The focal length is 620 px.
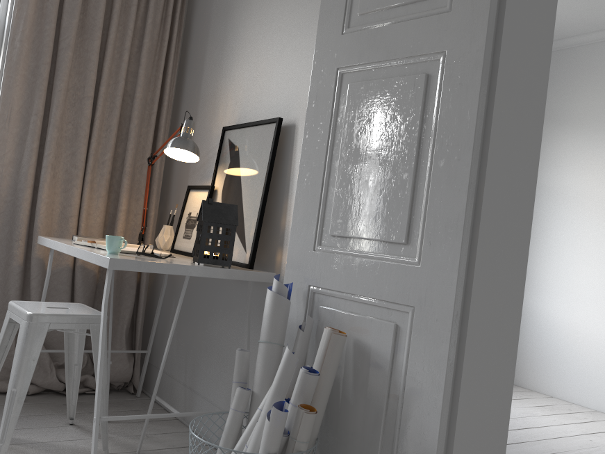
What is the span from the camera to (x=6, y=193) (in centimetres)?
299

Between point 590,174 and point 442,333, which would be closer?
point 442,333

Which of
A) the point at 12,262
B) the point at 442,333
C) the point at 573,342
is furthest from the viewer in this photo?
the point at 573,342

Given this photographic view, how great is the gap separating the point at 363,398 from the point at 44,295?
1.71m

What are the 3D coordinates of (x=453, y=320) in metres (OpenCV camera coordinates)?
(0.39, 0.24, 1.61)

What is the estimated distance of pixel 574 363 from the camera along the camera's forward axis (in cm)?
456

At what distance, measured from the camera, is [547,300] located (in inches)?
189

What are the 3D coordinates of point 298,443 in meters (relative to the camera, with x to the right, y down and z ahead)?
(-0.01, 0.58, 1.66)

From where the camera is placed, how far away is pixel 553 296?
476 cm

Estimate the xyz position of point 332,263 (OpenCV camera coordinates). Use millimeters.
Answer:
(94, 113, 1935)

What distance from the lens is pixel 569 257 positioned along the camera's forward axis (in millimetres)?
4694

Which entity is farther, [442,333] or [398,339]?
[398,339]

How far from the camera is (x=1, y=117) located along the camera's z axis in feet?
9.70

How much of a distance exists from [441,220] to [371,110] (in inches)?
17.3

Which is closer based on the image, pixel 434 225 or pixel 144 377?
pixel 434 225

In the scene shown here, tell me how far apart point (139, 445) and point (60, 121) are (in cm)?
161

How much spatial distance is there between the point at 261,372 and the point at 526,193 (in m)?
0.95

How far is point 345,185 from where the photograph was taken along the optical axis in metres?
1.93

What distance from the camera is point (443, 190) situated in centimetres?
167

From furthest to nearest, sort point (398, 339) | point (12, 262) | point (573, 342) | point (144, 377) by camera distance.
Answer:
point (573, 342) > point (144, 377) > point (12, 262) > point (398, 339)

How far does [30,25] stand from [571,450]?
3516mm

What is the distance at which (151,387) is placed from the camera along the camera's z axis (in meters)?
3.28

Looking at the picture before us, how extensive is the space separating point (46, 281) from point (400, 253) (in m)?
1.79
